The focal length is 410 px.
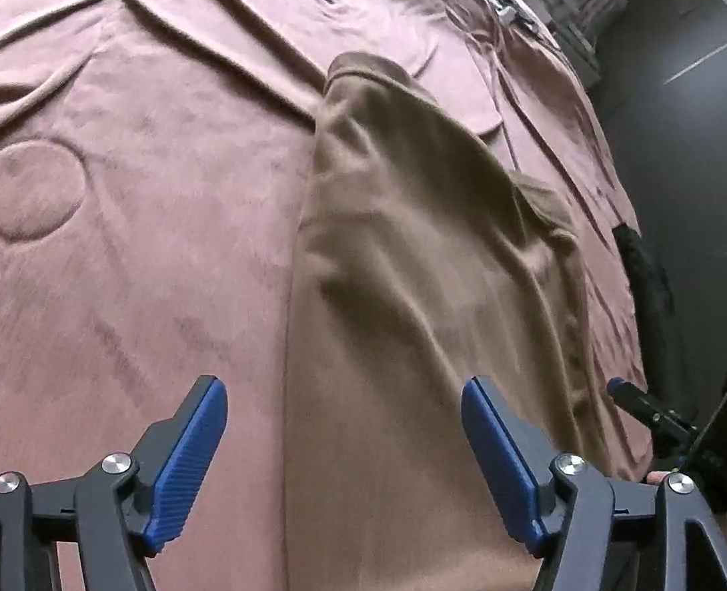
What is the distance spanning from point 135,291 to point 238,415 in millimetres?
65

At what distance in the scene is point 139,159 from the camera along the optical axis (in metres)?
0.154

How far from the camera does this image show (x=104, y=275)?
0.134m

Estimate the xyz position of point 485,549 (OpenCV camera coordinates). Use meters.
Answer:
(0.066, 0.134, 0.179)

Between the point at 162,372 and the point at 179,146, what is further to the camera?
the point at 179,146

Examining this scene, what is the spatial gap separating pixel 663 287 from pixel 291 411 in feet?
2.306

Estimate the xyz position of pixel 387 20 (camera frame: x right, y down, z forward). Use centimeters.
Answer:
(2.9, -28.0, 35.2)

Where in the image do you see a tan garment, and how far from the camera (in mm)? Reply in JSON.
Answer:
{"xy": [423, 277], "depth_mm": 215}

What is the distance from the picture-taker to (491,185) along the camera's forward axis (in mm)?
259

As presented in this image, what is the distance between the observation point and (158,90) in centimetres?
17.0

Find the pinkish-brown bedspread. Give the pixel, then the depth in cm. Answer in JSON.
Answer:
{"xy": [71, 75], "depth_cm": 14.2}

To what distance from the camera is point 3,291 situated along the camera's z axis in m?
0.106

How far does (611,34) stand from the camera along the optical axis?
1.269m

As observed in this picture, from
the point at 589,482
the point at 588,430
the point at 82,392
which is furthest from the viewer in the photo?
the point at 588,430

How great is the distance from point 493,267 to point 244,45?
220mm

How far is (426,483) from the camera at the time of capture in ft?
0.591

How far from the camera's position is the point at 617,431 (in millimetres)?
368

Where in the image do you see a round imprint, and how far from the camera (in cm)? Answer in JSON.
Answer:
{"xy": [28, 193], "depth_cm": 11.9}

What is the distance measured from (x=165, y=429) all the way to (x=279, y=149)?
169 mm

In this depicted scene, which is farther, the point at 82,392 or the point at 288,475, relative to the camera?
the point at 288,475
